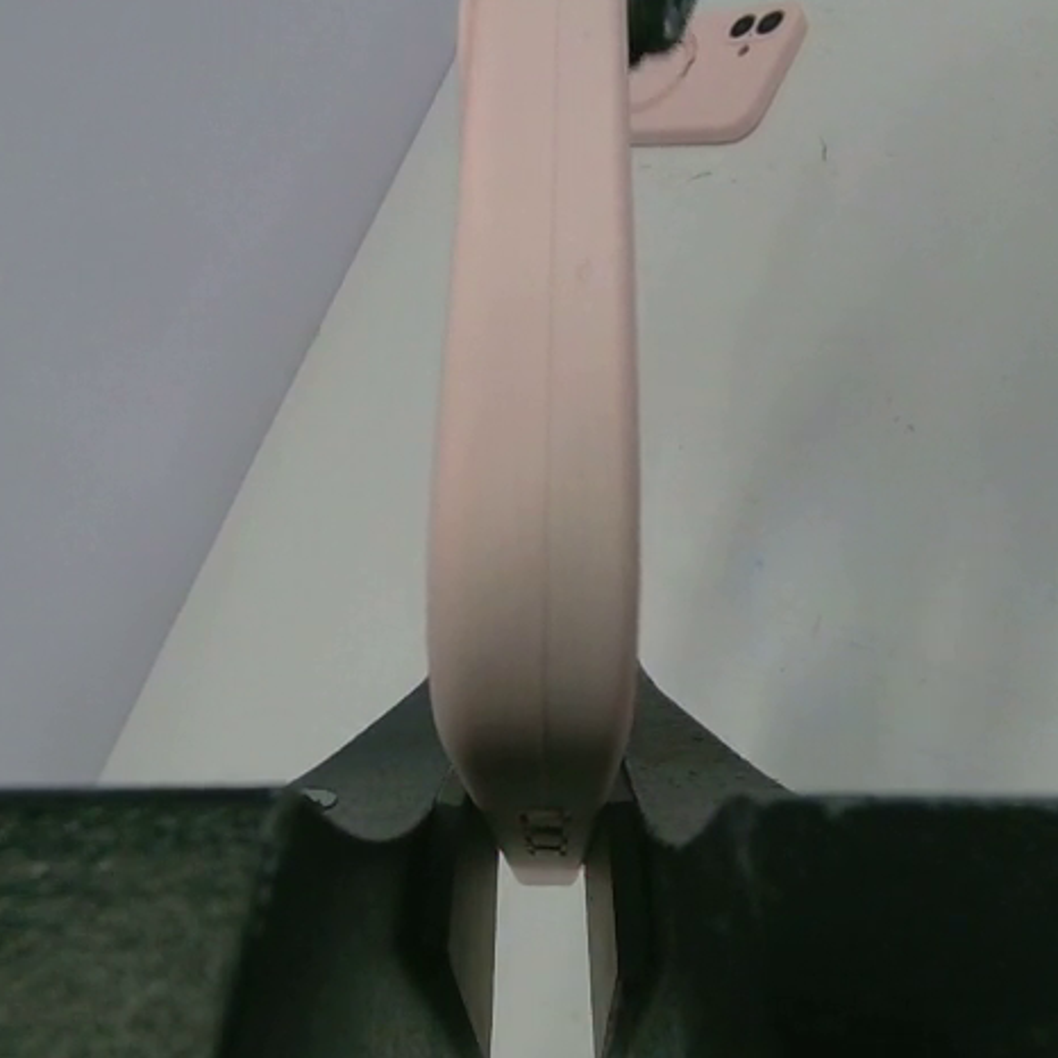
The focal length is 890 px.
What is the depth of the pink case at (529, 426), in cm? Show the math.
Real size ≈ 1.4 cm
Edges: (439, 425), (637, 428)
Apparent size = sqrt((637 - 439)^2 + (428 - 425)^2) = 198 px
Depth = focal length * real size / apparent size = 890 * 1.4 / 198 = 6.3 cm
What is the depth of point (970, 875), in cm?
3.2
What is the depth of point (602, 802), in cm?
7.6
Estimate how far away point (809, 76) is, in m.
0.439
